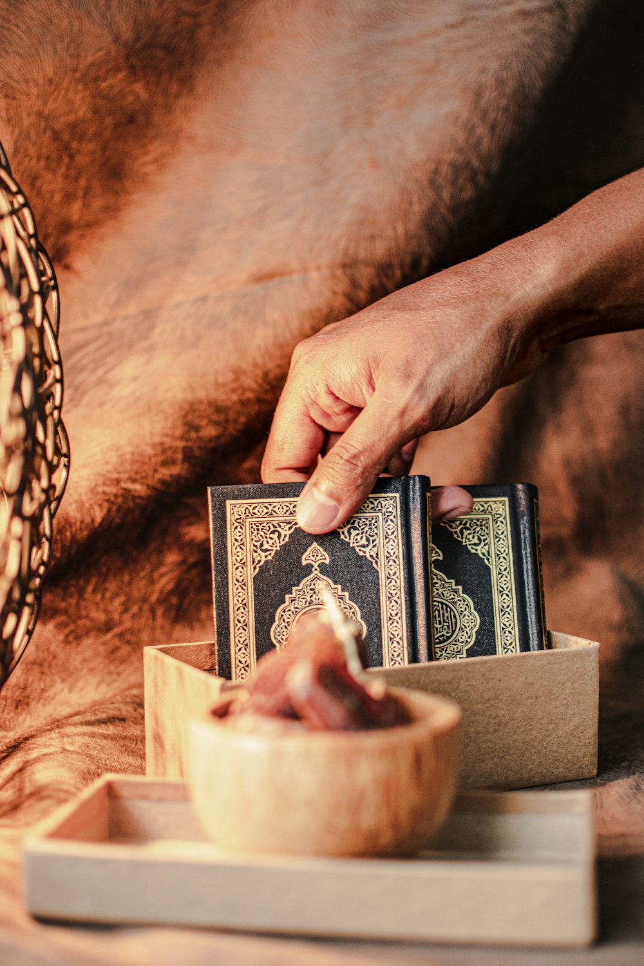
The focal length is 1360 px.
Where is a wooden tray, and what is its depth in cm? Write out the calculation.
Location: (321, 896)
Edges: (24, 865), (592, 880)
Apparent size = √((592 − 24)² + (880 − 865)²) = 568 px
Physical size ≈ 19.8 cm
Distance from the camera = focal length × physical size ÷ apparent size = 1360 × 19.8 ÷ 568 = 47.4 cm
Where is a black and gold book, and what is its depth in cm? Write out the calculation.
Location: (309, 561)
Edges: (212, 575), (429, 567)
Apparent size = √((429 − 212)² + (575 − 567)²) = 217 px
Physical size ≈ 10.8 cm
Distance from the camera = focal length × physical size ÷ apparent size = 1360 × 10.8 ÷ 217 = 67.7 cm
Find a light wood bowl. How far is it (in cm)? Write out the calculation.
Location: (327, 784)
Edges: (192, 795), (456, 774)
Apparent size = √((456 − 192)² + (795 − 774)²) = 265 px
Physical size ≈ 9.1 cm
Distance from the camera = focal length × physical size ÷ apparent size = 1360 × 9.1 ÷ 265 = 46.7 cm
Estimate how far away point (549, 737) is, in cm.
66.3
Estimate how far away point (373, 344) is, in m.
0.75
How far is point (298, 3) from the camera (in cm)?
96.1
